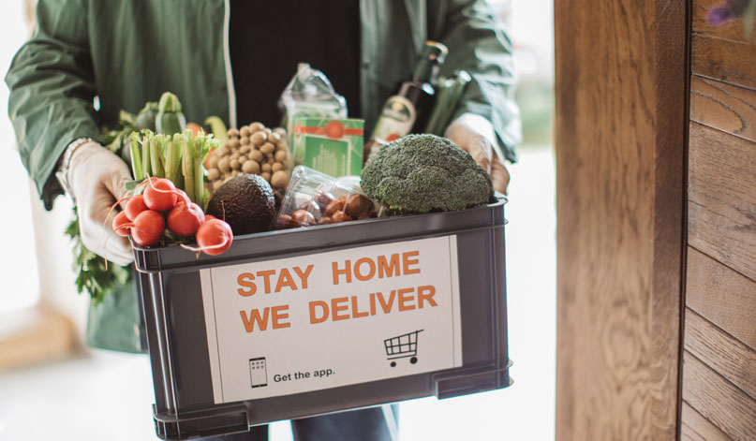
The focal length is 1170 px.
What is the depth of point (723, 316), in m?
1.29
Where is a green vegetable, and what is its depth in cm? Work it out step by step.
Pixel: (425, 176)
Edges: (363, 170), (490, 182)
Apparent size = √((490 - 363)² + (182 - 170)²) = 128 px
True size ≈ 13.2 cm
Distance from the camera = focal length × true size / apparent size = 1170 × 13.2 / 128 = 120.7 cm
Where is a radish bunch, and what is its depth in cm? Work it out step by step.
Pixel: (171, 216)
Edges: (115, 204), (232, 236)
Apparent size = √((232 - 115)² + (236 - 204)²) = 121 px
True size ≈ 11.8 cm
Distance from the camera = focal length × true size / apparent size = 1170 × 11.8 / 121 = 114.1 cm
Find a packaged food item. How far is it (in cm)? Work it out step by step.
Pixel: (322, 200)
Edges: (283, 200), (377, 206)
Apparent size = √((377 - 283)² + (206 - 200)²) = 94 px
True size ≈ 10.3 cm
Distance from the camera = focal length × true size / apparent size = 1170 × 10.3 / 94 = 128.2 cm
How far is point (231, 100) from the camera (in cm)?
156.3
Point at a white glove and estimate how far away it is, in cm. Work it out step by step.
Pixel: (98, 199)
Edges: (89, 142), (111, 260)
Apparent size = √((111 - 89)² + (260 - 142)²) = 120 px
True size ≈ 13.2 cm
Distance from the camera = focal length × true size / apparent size = 1170 × 13.2 / 120 = 128.7 cm
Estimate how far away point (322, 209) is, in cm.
127.5
